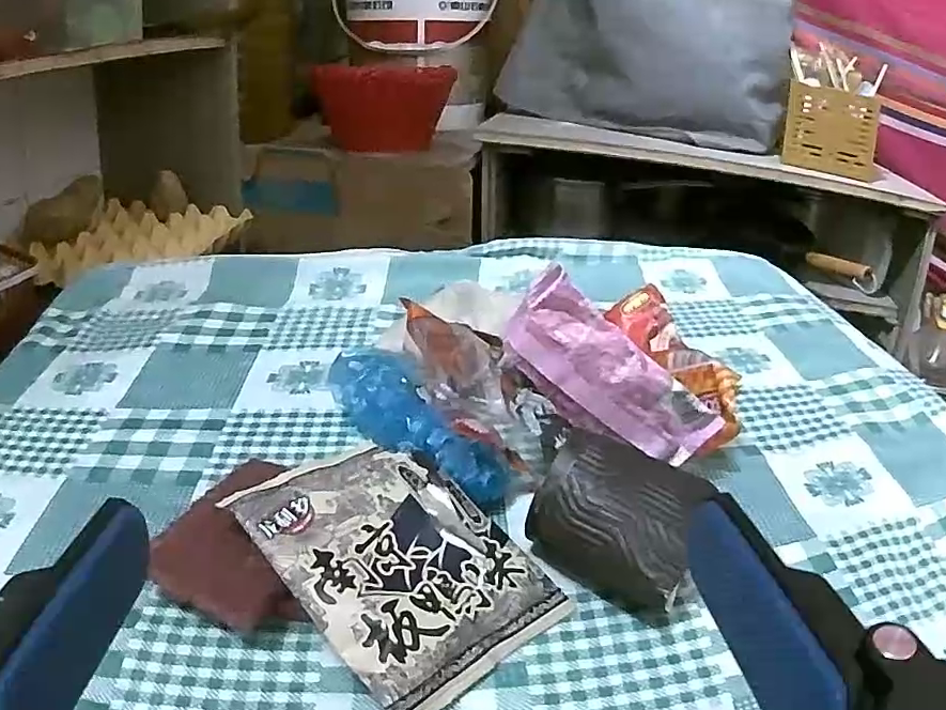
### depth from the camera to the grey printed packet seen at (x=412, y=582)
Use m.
About 0.239 m.

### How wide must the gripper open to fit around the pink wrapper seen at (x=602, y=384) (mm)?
That'd be about 46 mm.

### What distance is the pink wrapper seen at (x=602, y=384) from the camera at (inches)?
Looks like 11.4 in.

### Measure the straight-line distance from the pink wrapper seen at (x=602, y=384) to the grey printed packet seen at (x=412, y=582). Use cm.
Around 12.2 cm, point to point.

